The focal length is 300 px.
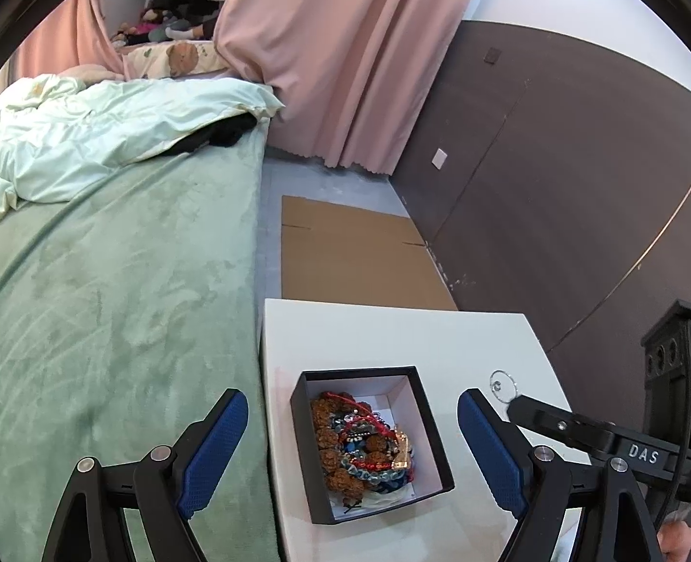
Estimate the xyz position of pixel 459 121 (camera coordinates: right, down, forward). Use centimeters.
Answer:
(52.8, -76.5, 118.1)

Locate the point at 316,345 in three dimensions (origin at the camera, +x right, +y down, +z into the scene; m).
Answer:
(-0.030, 0.067, 0.307)

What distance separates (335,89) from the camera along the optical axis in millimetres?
1313

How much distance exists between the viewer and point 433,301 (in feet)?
3.711

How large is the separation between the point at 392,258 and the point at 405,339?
36.03 inches

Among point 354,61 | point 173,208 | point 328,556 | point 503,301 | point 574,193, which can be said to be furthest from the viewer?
point 354,61

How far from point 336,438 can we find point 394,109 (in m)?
1.628

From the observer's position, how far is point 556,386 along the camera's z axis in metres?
0.368

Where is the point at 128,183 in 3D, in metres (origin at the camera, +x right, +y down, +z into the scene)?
(-0.382, -0.184, 0.402)

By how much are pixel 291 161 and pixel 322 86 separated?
494 millimetres

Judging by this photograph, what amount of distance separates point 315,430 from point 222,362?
11.9 centimetres

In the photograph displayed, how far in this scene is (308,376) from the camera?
21.8 centimetres

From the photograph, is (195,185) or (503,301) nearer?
(195,185)

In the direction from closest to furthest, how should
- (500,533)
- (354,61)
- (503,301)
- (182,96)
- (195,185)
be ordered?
(500,533) < (195,185) < (182,96) < (503,301) < (354,61)

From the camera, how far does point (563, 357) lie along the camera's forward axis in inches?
25.94

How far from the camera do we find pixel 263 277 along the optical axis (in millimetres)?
959

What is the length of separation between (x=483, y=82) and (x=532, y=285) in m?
0.941

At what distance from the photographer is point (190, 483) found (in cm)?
5.8

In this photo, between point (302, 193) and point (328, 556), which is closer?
point (328, 556)

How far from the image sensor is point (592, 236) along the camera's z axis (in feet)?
1.976

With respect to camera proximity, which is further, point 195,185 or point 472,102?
point 472,102

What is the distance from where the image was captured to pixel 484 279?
3.330ft

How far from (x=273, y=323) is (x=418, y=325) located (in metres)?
0.185
